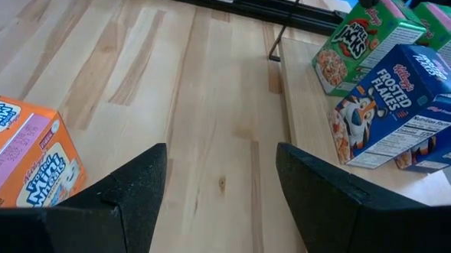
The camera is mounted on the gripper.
I need the approach-axis distance from the fingertips to the green box located at column 433, row 13.
Answer: Approximately 0.221 metres
Where does the green box located at column 433, row 13 sit laterally compared with the fingertips?
Answer: 0.261 metres right
Does the blue cereal box located at column 392, row 112 appear on the left or right relative to the tool tip?
Answer: Right
To get the green box located at column 433, row 13 straight ahead of the gripper, up or down in its camera view?
Answer: Up
